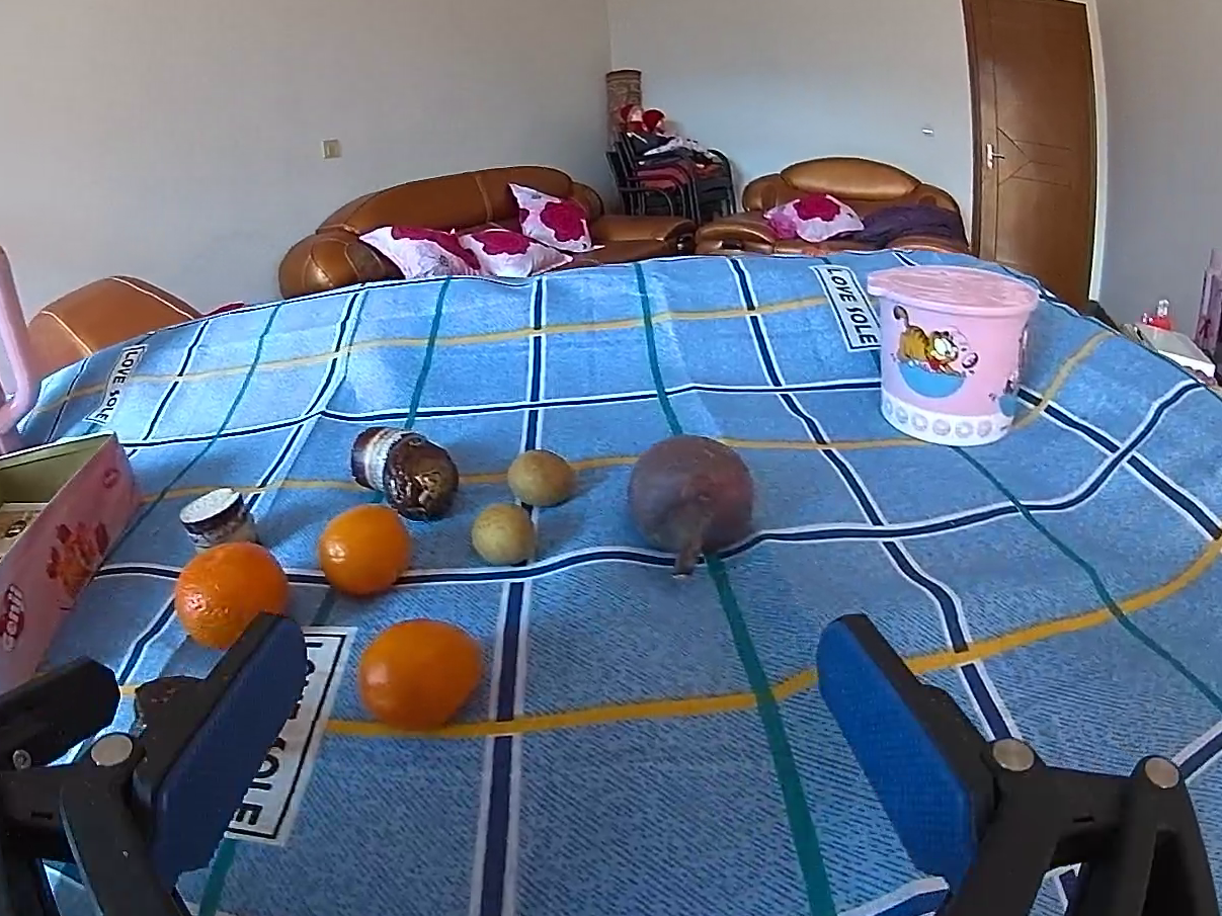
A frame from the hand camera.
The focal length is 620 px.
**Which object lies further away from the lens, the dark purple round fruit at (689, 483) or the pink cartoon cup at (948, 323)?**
pink cartoon cup

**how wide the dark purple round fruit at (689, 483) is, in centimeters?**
4.6

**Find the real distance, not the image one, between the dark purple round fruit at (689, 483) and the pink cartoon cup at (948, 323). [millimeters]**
171

